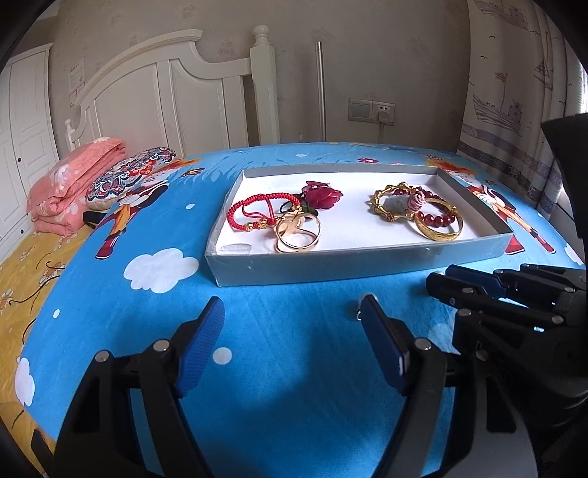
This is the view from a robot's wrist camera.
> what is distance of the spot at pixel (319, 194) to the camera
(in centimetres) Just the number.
23.7
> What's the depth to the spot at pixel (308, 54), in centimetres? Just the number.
60.3
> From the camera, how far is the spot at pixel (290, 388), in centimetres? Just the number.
10.7
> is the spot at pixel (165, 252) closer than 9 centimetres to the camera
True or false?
False
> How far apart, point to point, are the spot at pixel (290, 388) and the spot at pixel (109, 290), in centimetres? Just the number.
18.9
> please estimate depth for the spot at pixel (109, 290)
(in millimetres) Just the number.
164
